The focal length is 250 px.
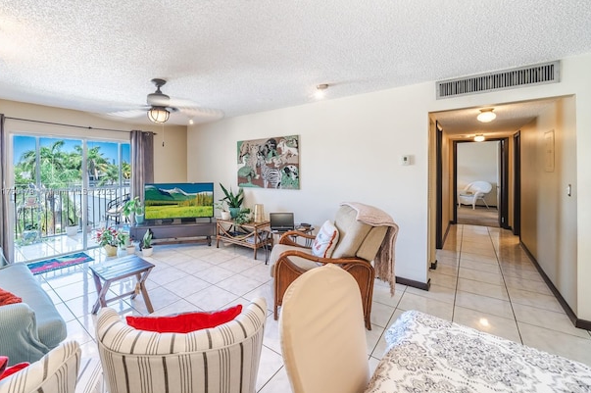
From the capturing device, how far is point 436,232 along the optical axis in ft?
13.4

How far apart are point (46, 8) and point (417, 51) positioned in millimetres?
2660

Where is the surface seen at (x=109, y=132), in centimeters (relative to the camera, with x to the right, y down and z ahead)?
(-342, -118, 473)

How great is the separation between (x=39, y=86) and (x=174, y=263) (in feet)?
8.99

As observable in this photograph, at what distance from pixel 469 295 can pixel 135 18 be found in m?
3.91

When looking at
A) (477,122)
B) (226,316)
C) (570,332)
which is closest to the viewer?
(226,316)

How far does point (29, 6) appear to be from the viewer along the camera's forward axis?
159cm

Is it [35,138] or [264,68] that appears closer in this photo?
[264,68]

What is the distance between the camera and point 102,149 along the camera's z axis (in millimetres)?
4788

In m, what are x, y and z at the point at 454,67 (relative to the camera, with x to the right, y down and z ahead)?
(1.56, -1.27, 2.40)

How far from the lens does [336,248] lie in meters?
2.43

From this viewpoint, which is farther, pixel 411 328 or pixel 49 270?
pixel 49 270

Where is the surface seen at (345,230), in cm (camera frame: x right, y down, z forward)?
(51, 34, 254)

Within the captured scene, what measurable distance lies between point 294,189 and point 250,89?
5.38ft

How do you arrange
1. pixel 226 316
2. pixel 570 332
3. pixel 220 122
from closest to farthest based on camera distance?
pixel 226 316, pixel 570 332, pixel 220 122

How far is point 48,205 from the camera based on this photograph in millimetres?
4359

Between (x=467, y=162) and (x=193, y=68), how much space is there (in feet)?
31.5

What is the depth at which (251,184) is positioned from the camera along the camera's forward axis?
4.64 m

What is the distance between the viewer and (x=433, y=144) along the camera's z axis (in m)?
3.35

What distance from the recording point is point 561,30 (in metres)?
1.75

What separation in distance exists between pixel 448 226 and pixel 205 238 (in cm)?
537

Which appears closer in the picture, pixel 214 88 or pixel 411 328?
pixel 411 328

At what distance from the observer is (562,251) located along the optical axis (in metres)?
2.51
